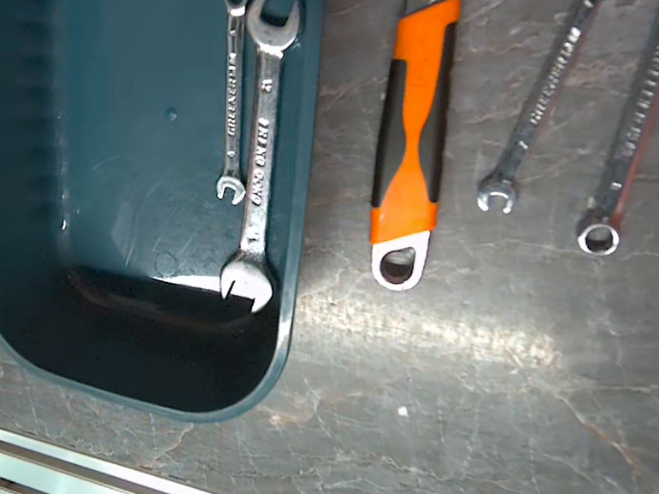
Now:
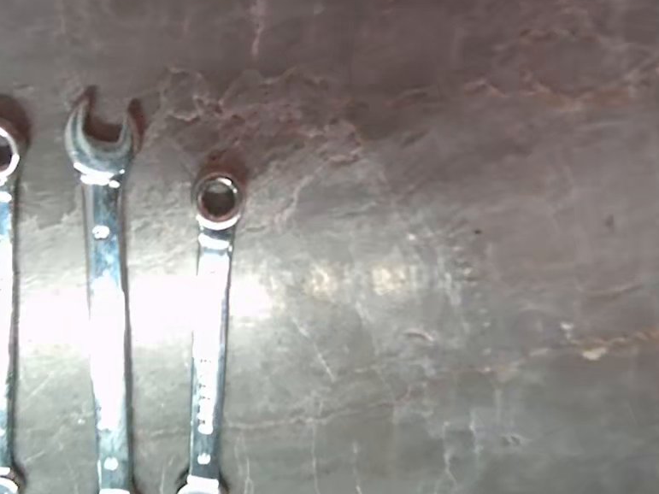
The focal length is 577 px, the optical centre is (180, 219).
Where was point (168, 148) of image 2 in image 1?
out of view
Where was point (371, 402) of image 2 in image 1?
out of view
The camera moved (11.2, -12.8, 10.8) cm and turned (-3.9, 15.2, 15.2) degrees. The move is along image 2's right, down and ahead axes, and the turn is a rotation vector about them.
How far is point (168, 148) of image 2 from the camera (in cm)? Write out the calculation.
In image 1: out of view, so can't triangulate
Depth ≈ 13.3 cm
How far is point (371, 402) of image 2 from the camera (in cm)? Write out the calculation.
In image 1: out of view, so can't triangulate
Depth ≈ 15.4 cm
